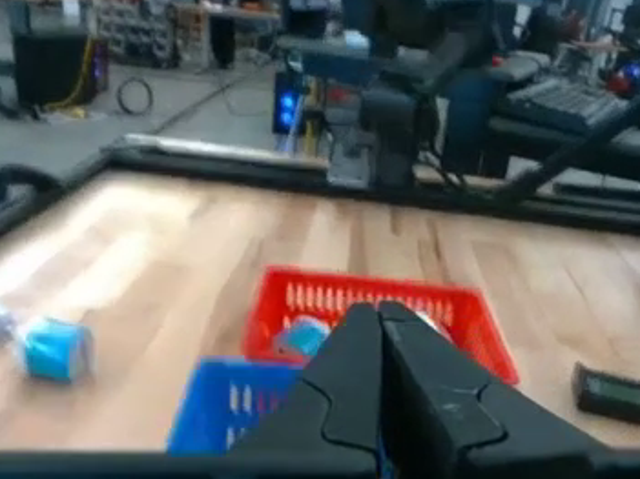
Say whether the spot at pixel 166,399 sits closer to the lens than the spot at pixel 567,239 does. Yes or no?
yes
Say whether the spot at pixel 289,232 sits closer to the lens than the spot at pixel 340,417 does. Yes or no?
no
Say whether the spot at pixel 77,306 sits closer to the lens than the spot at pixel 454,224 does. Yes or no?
yes
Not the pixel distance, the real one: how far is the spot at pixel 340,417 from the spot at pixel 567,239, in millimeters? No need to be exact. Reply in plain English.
That's roughly 693mm.
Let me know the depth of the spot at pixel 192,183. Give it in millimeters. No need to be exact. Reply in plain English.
About 737mm from the camera.
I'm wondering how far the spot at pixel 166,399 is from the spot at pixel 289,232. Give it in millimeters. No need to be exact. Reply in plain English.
Approximately 293mm.
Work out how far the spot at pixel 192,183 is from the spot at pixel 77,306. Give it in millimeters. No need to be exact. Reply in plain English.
approx 315mm
